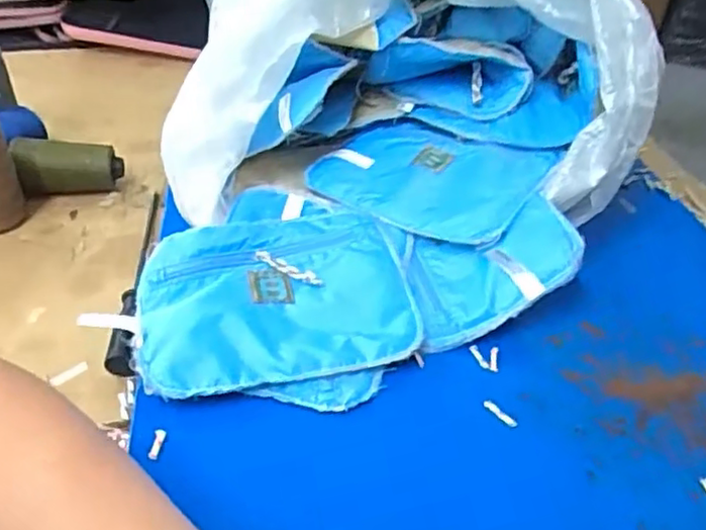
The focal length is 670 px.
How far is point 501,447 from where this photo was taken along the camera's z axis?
48.2cm

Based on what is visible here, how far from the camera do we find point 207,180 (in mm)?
593

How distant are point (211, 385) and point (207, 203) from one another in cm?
17.6

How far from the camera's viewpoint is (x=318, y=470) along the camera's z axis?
0.48 meters

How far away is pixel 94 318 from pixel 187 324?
68mm

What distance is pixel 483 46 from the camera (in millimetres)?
672

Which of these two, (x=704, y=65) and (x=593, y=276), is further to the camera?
(x=704, y=65)

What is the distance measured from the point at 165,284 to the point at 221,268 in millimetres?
48

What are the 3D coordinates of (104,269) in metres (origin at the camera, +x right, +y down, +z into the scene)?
(-0.242, 0.004, 0.644)

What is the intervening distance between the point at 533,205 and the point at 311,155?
0.794 ft

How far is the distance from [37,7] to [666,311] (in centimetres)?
96.4

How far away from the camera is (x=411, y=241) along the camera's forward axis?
23.44 inches

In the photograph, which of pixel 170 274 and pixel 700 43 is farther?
pixel 700 43

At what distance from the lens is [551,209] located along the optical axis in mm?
573

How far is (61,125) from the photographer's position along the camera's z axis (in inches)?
34.60

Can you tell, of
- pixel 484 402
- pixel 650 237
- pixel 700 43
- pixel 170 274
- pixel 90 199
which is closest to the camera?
pixel 484 402

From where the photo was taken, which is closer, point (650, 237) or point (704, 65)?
point (650, 237)

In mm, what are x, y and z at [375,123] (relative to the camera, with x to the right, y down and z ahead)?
(24, -151, 715)

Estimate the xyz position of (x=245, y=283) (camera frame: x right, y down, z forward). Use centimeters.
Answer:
(-8.9, 1.6, 55.5)

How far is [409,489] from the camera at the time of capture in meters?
0.47

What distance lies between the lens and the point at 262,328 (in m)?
0.53

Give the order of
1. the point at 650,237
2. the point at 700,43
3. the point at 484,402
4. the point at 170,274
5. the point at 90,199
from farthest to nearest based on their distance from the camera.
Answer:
the point at 700,43, the point at 90,199, the point at 650,237, the point at 170,274, the point at 484,402

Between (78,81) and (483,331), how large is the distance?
2.428 ft
